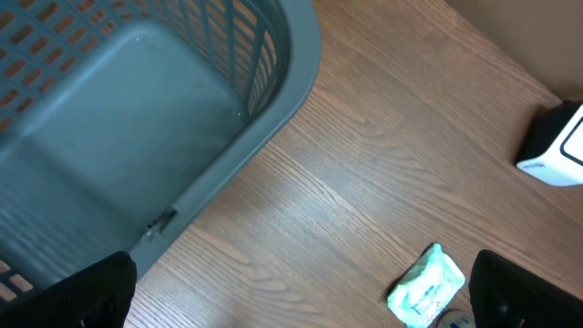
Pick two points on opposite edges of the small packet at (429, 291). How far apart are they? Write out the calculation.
True size ≈ 7.2 cm
Edges: (408, 272), (445, 305)
Size in the image = √((445 - 408)² + (305 - 272)²) = 50 px
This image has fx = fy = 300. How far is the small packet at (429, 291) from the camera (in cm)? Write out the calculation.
Depth = focal length · true size / size in the image = 300 · 7.2 / 50 = 43.2 cm
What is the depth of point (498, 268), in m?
0.079
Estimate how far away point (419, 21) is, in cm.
49.9
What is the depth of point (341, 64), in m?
0.478
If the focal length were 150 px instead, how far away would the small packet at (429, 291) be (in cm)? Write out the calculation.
Depth = focal length · true size / size in the image = 150 · 7.2 / 50 = 21.6 cm
